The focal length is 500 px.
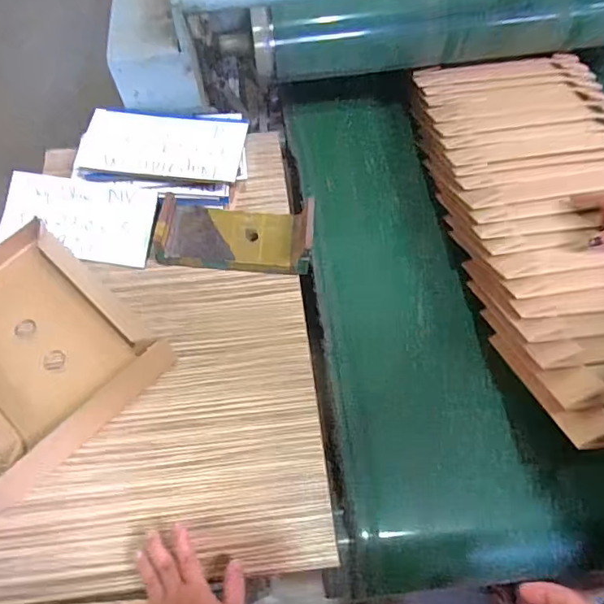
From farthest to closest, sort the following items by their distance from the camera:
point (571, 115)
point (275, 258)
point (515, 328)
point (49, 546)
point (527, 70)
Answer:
point (527, 70), point (571, 115), point (275, 258), point (515, 328), point (49, 546)

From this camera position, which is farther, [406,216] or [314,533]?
[406,216]

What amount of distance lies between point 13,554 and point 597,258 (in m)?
0.803

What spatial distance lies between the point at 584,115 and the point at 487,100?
15.5cm

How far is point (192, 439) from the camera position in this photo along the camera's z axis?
648 mm

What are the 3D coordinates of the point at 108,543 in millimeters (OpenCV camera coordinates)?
(-229, 286, 582)

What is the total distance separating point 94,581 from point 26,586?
0.241ft

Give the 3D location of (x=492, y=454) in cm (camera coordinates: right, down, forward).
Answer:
(25.0, 20.2, 66.7)

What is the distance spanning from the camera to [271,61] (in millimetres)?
896

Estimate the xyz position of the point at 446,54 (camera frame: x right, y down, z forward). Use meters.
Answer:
(0.260, -0.446, 0.921)

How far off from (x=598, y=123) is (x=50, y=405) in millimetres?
931

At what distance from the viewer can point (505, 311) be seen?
0.684 metres

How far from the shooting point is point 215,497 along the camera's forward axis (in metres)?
0.612

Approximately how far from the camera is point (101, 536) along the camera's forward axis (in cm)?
58.6

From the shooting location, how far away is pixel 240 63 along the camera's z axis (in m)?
1.116

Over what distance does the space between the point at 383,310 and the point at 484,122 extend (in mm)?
362

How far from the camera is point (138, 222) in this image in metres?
0.781

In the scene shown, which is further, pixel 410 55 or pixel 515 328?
pixel 410 55

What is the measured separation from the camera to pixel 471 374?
0.732 metres

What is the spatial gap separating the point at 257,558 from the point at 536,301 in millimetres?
467

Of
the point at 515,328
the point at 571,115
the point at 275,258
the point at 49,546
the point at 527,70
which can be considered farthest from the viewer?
the point at 527,70

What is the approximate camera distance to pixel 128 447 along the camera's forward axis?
0.639 meters

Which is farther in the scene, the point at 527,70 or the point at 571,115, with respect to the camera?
the point at 527,70
